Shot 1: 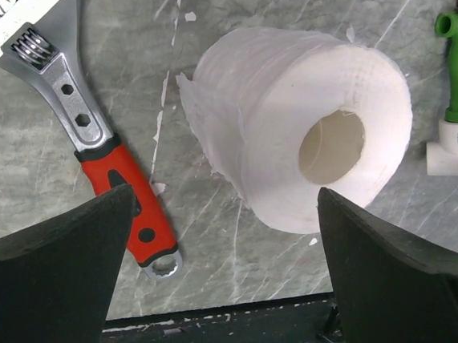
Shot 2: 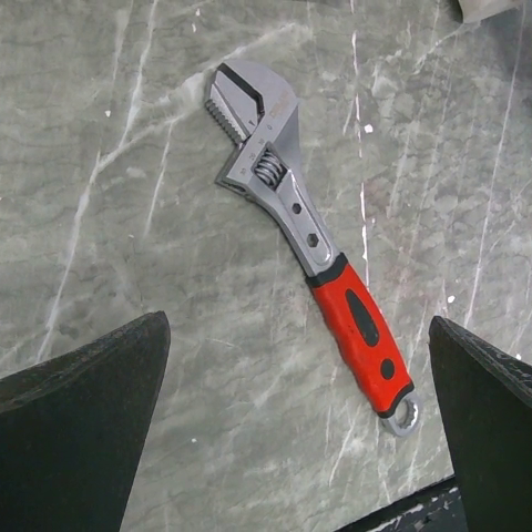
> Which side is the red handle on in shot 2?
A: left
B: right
B
